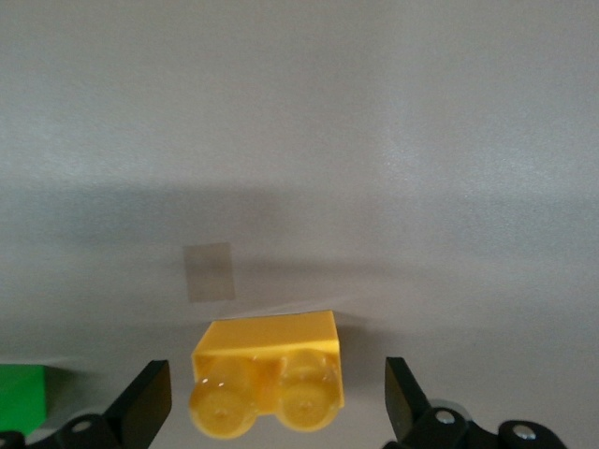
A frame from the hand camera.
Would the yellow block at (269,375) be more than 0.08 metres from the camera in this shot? Yes.
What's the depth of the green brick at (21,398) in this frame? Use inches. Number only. 7
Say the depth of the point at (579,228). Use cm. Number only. 19
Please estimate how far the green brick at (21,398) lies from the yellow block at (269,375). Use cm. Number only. 12
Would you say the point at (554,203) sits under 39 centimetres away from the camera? Yes.
